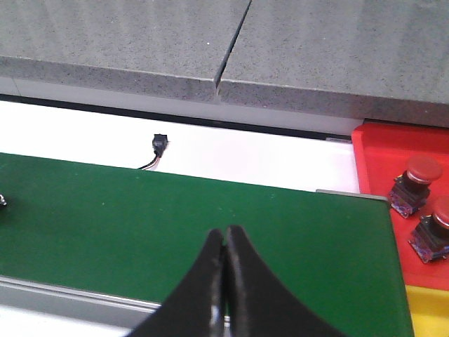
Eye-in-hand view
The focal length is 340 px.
the red button @ 423,168 distance (gripper tips):
35.8 cm
